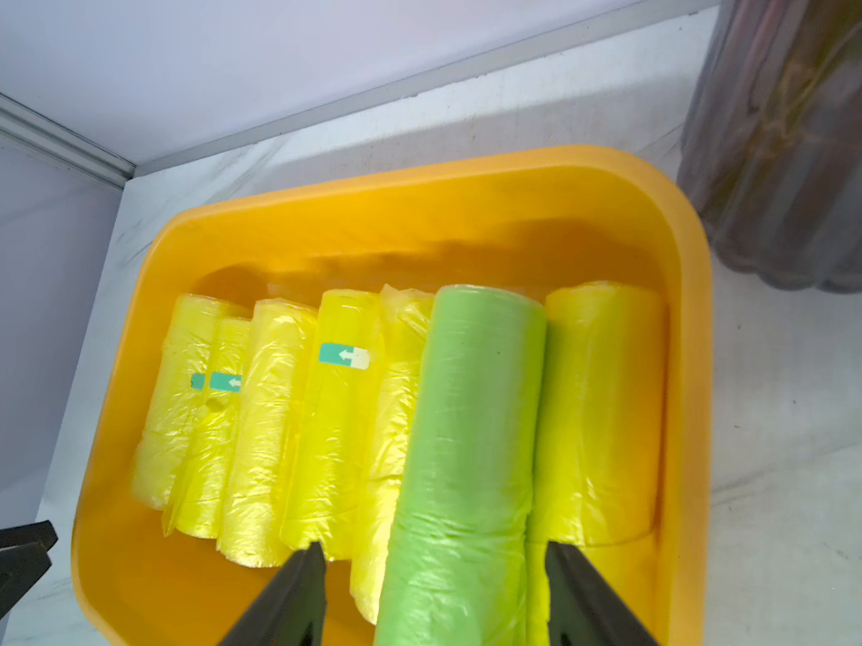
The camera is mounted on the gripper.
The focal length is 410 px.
### My fingers vs the green roll near 467,452: how far apart, left to right in cm?
1.2 right

### How much reach is still needed along the approach axis to get level with the green roll near 467,452 in cm? Digits only.
4.8

